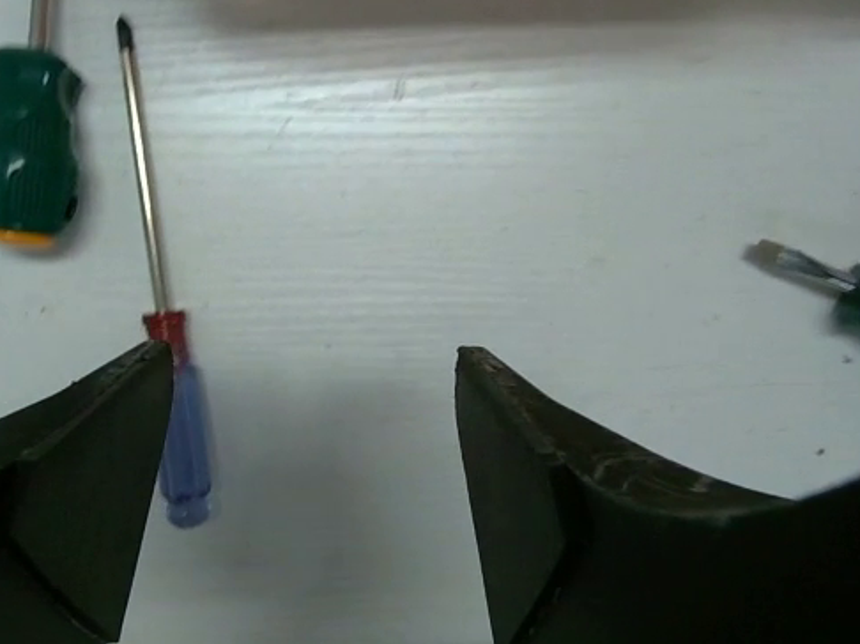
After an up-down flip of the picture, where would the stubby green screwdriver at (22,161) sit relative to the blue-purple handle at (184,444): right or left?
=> Left.
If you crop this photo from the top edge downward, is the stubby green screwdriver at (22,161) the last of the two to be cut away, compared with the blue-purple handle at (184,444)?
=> No.
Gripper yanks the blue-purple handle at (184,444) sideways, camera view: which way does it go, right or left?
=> Right.
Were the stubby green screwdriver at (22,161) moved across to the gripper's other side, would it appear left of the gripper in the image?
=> No.
